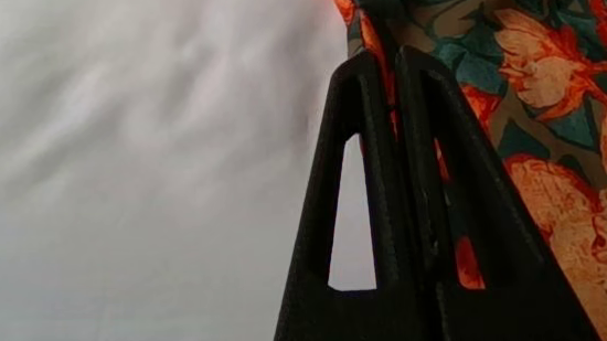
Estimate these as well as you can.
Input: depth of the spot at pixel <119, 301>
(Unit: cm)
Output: 28.3 cm.
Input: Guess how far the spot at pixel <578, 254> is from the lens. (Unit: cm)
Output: 29.6 cm.
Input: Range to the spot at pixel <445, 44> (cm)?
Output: 34.6 cm.
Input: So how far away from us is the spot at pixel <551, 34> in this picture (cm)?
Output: 36.3 cm.
